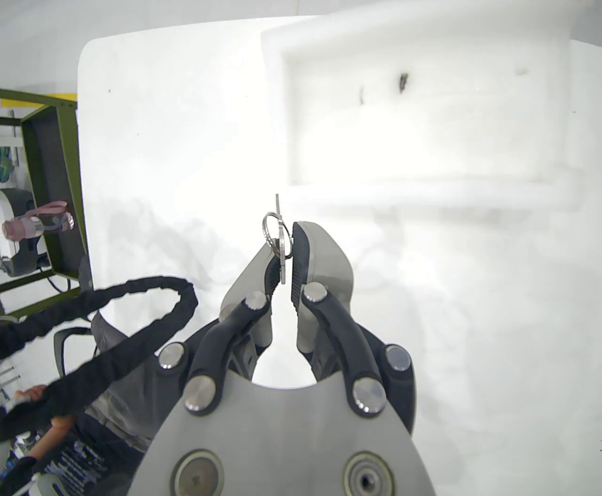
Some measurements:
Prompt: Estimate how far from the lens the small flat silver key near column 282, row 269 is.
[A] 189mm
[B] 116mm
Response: [B]

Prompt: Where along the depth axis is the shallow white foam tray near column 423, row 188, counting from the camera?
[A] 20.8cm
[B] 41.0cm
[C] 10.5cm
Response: [A]

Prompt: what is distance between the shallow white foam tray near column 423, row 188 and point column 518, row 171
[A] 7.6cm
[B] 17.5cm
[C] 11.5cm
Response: [A]

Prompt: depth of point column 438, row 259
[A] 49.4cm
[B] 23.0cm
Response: [B]

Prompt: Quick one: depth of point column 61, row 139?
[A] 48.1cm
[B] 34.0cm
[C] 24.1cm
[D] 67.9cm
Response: [D]

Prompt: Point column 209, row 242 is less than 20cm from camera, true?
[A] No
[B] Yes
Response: [A]

